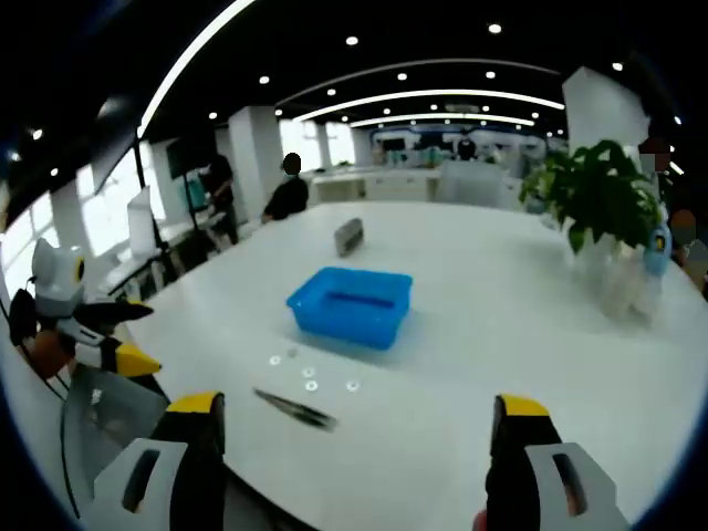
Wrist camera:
(1) the camera and the spot at pixel (x=263, y=144) more than 1 m apart? Reply YES or NO.
Solution: YES
(2) the camera and the spot at pixel (x=501, y=319) more than 0.7 m apart? Reply YES or NO.
Solution: NO
(3) the camera and the spot at pixel (x=225, y=287) more than 0.23 m apart? Reply YES or NO.
Solution: YES
(4) the camera and the spot at pixel (x=316, y=146) more than 8.8 m apart? Reply YES or NO.
Solution: NO
(5) the camera and the spot at pixel (x=528, y=132) more than 6.6 m apart? Reply YES or NO.
Solution: NO
(6) the camera and the spot at pixel (x=379, y=270) more than 0.33 m apart? Reply YES or NO.
Solution: YES
